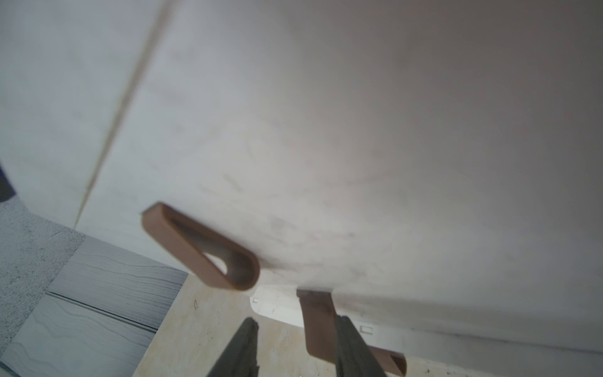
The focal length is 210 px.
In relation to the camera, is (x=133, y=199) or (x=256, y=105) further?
(x=133, y=199)

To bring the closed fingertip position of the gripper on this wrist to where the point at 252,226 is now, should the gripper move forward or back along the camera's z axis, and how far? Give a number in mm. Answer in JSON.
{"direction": "back", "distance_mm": 37}

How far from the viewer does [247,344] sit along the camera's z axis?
0.075m

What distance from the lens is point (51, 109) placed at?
0.040 metres

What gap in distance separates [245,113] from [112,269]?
24.99 inches

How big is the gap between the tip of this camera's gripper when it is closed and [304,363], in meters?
0.176

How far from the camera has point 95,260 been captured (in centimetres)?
47.1

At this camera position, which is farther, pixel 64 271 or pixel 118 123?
pixel 64 271

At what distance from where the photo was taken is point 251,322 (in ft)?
0.287

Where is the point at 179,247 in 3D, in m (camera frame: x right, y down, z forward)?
(-0.034, 0.013, 0.061)

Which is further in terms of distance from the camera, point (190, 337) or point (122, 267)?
point (122, 267)

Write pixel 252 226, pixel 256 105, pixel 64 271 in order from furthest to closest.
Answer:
pixel 64 271, pixel 252 226, pixel 256 105

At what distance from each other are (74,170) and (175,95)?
44mm

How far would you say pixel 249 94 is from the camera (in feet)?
0.108

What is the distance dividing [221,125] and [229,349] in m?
0.071

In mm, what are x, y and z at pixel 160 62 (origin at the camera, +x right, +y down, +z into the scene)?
(-21, -19, 32)

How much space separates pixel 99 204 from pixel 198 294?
0.439 metres

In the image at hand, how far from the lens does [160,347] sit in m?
0.437

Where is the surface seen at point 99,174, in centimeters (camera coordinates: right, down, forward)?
(-5.0, -0.6, 5.4)

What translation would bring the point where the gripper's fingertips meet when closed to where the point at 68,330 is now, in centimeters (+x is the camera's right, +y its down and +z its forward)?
(-48.4, 20.9, 34.9)

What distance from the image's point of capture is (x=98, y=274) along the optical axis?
0.472m

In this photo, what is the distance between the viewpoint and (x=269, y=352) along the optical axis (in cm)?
26.3

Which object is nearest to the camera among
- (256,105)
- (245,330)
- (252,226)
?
(256,105)

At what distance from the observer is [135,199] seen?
6.0cm

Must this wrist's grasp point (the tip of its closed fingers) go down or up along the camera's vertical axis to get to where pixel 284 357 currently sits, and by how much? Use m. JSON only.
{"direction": "down", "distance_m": 0.122}

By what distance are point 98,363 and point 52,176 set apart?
2.139 ft

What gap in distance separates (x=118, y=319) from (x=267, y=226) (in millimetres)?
646
